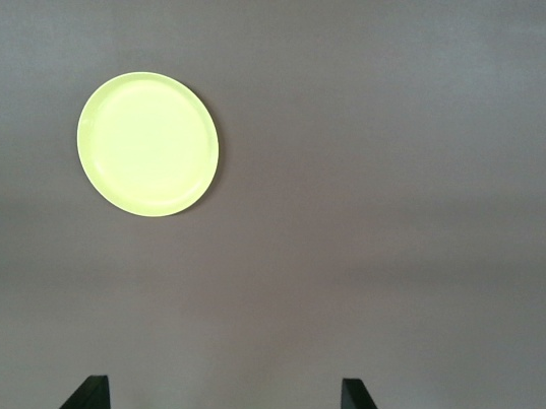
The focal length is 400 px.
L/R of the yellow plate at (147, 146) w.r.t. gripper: left
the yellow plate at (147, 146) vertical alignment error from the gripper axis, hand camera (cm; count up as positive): +15
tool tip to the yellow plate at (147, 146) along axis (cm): 39
